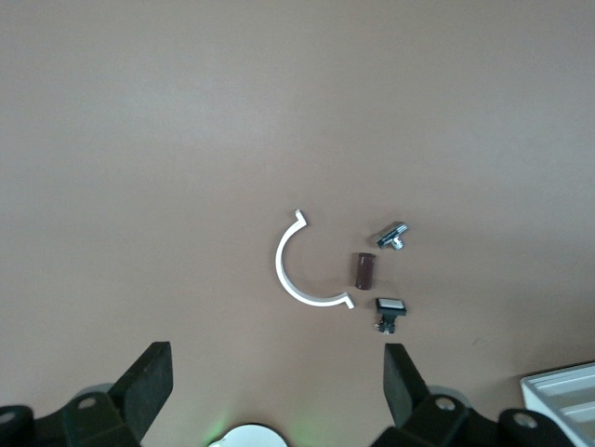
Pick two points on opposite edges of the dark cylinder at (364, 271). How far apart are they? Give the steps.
True size ≈ 6.3 cm
Edges: (363, 289), (367, 253)
Apparent size = sqrt((367 - 363)^2 + (289 - 253)^2) = 36 px
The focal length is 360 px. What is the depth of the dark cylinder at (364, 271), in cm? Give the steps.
Depth = focal length * true size / apparent size = 360 * 6.3 / 36 = 63.0 cm
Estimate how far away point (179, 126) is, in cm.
62.6
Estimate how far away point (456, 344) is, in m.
0.67
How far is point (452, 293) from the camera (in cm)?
65.3
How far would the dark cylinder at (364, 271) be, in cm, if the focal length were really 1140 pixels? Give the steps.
Depth = focal length * true size / apparent size = 1140 * 6.3 / 36 = 199.5 cm
